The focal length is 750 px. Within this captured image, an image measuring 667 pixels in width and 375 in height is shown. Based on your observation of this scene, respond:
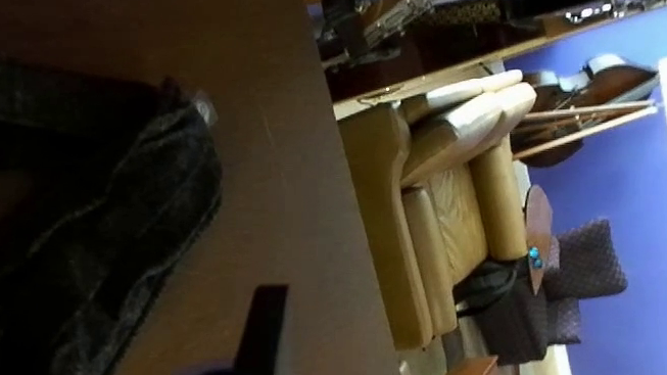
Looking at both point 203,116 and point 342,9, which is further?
point 342,9

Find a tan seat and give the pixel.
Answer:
(454, 229)

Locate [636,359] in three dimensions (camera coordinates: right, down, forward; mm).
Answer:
(1494, 846, 3613)

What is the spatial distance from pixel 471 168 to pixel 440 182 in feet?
1.210

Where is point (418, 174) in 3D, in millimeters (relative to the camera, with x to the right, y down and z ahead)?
(246, -37, 2169)

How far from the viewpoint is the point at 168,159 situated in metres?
0.237

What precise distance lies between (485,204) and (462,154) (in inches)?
24.25

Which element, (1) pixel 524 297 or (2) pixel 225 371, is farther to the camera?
(1) pixel 524 297

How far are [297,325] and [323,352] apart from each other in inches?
0.89

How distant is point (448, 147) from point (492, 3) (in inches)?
39.11

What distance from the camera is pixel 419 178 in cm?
220.6

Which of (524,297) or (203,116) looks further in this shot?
(524,297)

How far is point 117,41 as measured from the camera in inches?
9.98

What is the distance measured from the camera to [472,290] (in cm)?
290.4

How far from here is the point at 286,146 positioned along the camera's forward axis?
0.332 metres

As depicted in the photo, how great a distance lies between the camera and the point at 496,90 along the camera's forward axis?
8.352 feet

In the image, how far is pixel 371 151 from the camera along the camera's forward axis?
6.447 feet

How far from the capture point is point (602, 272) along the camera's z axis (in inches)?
127.93
